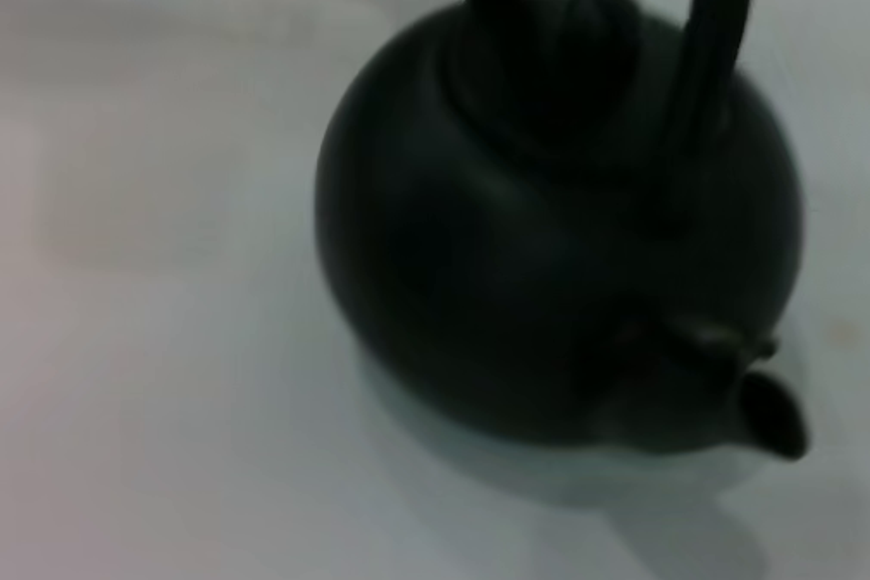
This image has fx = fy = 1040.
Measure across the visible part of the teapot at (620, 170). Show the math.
Actual size ≈ 12.2 cm
Edges: (317, 170), (795, 170)
Apparent size = 795 - 317 = 478 px
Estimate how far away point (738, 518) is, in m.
0.29
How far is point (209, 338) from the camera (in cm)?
29.8
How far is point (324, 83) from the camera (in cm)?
38.6
